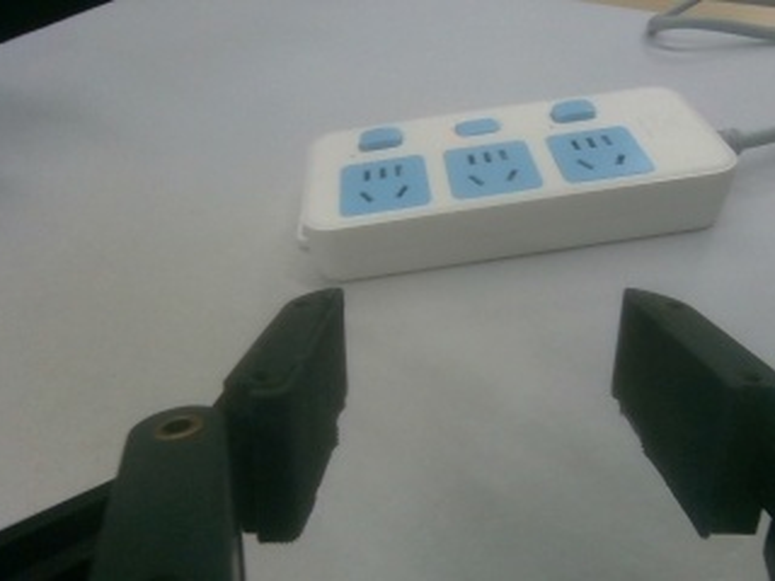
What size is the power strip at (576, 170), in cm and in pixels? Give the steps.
Actual size ≈ 16.4 cm
Endpoints: (303, 210), (729, 149)
Size in pixels = √((729 − 303)² + (210 − 149)²) = 430 px
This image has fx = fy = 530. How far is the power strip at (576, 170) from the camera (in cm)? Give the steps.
Depth = focal length × actual size ÷ size in pixels = 530 × 16.4 ÷ 430 = 20.2 cm
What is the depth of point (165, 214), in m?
0.257
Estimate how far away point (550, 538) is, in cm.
13.8
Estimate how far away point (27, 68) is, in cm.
40.3
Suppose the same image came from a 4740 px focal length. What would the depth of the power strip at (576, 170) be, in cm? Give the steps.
Depth = focal length × actual size ÷ size in pixels = 4740 × 16.4 ÷ 430 = 180.8 cm
